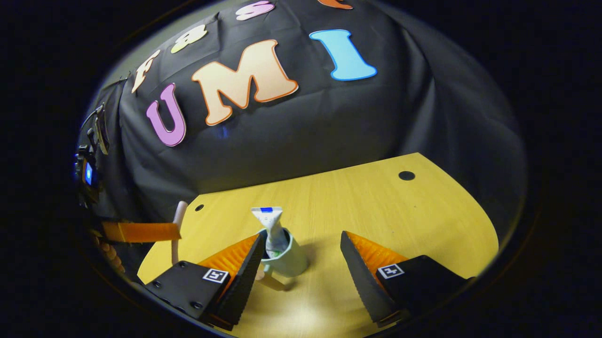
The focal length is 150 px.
Give the depth of the cup @ (x=282, y=256) relative to the camera.
Answer:
About 7.2 inches.
What depth would a depth sensor at the camera report for the spot at pixel (x=273, y=83)?
Answer:
17.1 inches.
In this picture, how far from the camera is the spot at pixel (x=373, y=101)?
Answer:
Maybe 17.4 inches.
